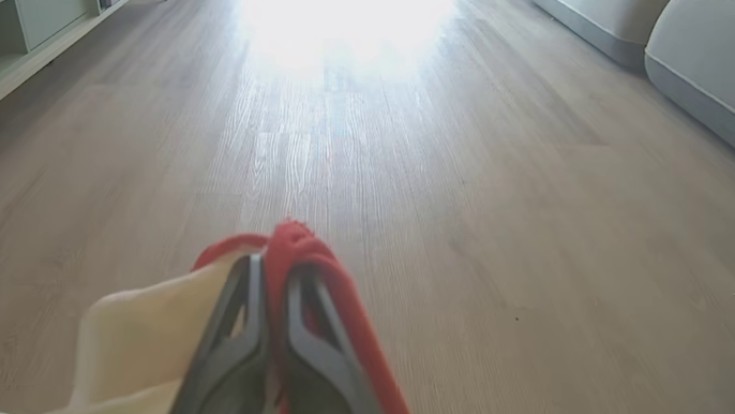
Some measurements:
**Order the surface at 314,138 and the surface at 423,252 by distance to the camera: which is closest?
1: the surface at 423,252
2: the surface at 314,138**
1: the surface at 423,252

**Distance between the surface at 560,167 and the surface at 314,138 please
1: 0.25 m
2: 0.59 m
3: 0.38 m
4: 0.16 m**
2: 0.59 m

**Give me the difference in range between the surface at 524,132 and the surface at 363,166, the first being farther.
1: 1.50 m
2: 0.78 m
3: 0.40 m
4: 0.21 m**
4: 0.21 m

**does the surface at 702,164 exceed 0.7 m in distance from the camera
1: Yes
2: No**
1: Yes

